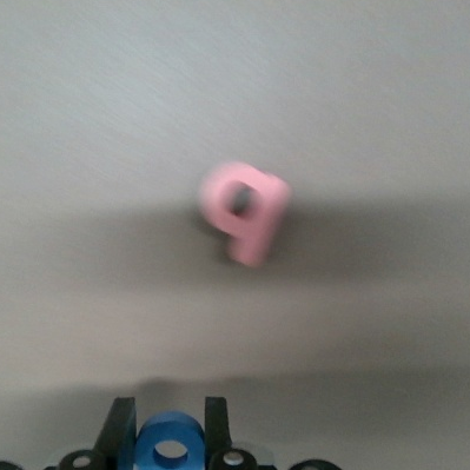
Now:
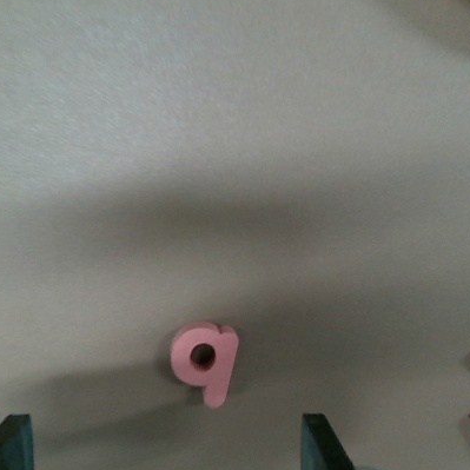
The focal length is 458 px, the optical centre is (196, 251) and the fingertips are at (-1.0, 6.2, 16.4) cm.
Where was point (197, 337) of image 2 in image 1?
[237, 175]
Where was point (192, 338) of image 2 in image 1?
[232, 175]
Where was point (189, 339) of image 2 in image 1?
[227, 176]
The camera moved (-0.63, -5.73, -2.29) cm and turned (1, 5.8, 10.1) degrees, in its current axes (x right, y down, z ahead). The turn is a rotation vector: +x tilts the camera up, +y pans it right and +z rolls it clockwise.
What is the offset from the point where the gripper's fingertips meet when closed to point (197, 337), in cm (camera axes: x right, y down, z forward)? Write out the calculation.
In image 1: (237, 175)
Lens distortion: small
Corrected for the turn = (237, 175) rotated by (-1, -5.8, -10.1) degrees = (178, 181)
Disparity in y = 181 - 337 = -156 px
Pixels from centre = 181 - 251 = -70 px
Depth = (focal length × move down - pixels from centre × move ahead) / disparity = (458 × (-5.73) - (-70) × (-2.29)) / (-156) = (-2624.34 - 160.3) / (-156) = -2784.64 / (-156) = 17.9 cm
Right of the camera = (x - centre x) × depth / focal length = (197 - 196) × 17.9 / 458 = 0.0 cm
Down from the camera = (y - centre y) × depth / focal length = (337 - 251) × 17.9 / 458 = 3.4 cm
From the fingertips = (right, down, depth) - fingertips = (0.0, 3.4, 17.9) - (-1.0, 6.2, 16.4) = (1.0, -2.8, 1.5) cm
Between the fingers? no
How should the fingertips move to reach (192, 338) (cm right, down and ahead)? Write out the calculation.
In image 1: (232, 175)
Lens distortion: small
Corrected for the turn = (232, 175) rotated by (-1, -5.8, -10.1) degrees = (173, 182)
Disparity in y = 182 - 338 = -156 px
Pixels from centre = 182 - 251 = -69 px
Depth = (focal length × move down - pixels from centre × move ahead) / disparity = (458 × (-5.73) - (-69) × (-2.29)) / (-156) = (-2624.34 - 158.01) / (-156) = -2782.35 / (-156) = 17.8 cm
Right of the camera = (x - centre x) × depth / focal length = (192 - 196) × 17.8 / 458 = -0.2 cm
Down from the camera = (y - centre y) × depth / focal length = (338 - 251) × 17.8 / 458 = 3.4 cm
From the fingertips = (right, down, depth) - fingertips = (-0.2, 3.4, 17.8) - (-1.0, 6.2, 16.4) = (0.8, -2.8, 1.4) cm
Between the fingers? no
